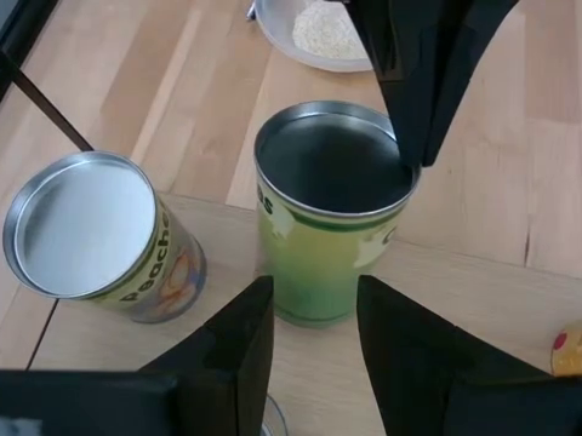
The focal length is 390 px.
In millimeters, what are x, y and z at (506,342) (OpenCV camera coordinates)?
(130, 75, 239)

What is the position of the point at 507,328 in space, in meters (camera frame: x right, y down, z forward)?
(0.132, 0.068, 0.242)

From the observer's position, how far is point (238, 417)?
0.06 m

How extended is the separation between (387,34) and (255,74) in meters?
0.25

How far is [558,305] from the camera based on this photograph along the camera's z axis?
24.7cm

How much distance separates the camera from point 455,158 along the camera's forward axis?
1.103 feet

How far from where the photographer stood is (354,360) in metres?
0.24

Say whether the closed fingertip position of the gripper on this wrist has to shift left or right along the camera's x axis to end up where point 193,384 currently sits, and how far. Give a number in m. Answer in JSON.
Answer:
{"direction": "left", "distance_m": 0.016}

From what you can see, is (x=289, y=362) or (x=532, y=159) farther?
(x=532, y=159)

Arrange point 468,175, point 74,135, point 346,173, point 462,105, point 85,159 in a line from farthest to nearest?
point 462,105, point 468,175, point 74,135, point 85,159, point 346,173

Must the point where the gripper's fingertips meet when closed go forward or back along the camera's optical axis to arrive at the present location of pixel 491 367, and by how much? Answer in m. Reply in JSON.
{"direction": "back", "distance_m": 0.050}

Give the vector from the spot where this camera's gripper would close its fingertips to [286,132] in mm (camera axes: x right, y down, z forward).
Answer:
(-8, -54, 46)

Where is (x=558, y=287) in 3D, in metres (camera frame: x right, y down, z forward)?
(0.168, 0.044, 0.251)

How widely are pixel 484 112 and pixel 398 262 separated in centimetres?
18.5

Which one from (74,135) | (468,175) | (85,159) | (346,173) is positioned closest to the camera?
(346,173)

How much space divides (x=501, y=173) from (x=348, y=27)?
192 millimetres

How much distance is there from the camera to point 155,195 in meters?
0.17

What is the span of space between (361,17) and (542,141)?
0.27 meters

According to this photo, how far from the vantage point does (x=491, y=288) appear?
0.25 m

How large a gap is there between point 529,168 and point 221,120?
0.874 ft

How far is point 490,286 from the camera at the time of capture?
252 millimetres

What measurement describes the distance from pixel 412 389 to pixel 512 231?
0.28 metres

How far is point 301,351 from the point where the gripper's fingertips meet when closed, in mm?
142

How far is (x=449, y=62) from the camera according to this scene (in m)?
0.14

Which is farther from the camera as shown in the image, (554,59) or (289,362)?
(554,59)

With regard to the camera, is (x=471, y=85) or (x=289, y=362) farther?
(x=471, y=85)

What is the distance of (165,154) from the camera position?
0.34 metres
